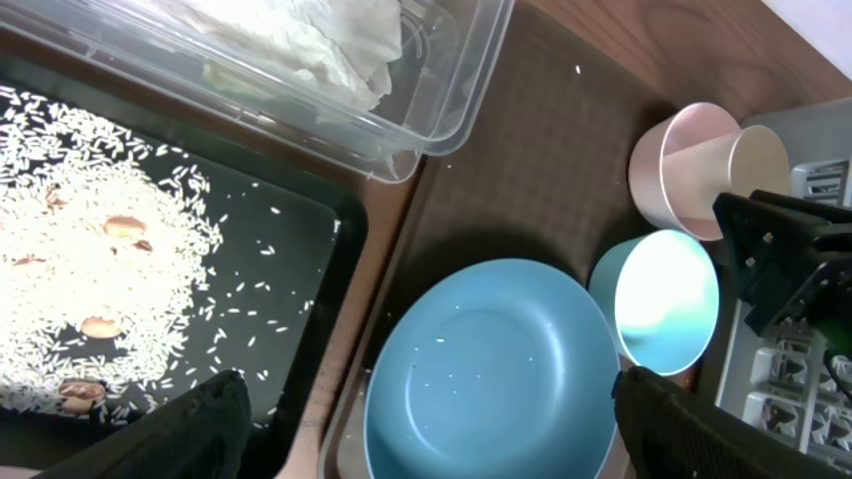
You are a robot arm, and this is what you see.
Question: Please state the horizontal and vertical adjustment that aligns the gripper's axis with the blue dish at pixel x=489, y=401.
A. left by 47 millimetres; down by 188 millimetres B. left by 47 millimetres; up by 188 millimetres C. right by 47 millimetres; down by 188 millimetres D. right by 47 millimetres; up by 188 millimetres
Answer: C

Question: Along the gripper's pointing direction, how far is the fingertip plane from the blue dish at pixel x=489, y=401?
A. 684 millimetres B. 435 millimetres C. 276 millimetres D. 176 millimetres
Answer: D

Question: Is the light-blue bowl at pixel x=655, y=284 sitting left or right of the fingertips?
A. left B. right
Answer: B

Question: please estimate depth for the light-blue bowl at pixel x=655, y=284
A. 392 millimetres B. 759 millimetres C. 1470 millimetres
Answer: A

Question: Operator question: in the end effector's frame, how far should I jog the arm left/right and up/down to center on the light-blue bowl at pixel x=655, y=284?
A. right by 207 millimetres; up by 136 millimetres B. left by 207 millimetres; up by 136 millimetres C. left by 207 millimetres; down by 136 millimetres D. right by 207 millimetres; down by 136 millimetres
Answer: D

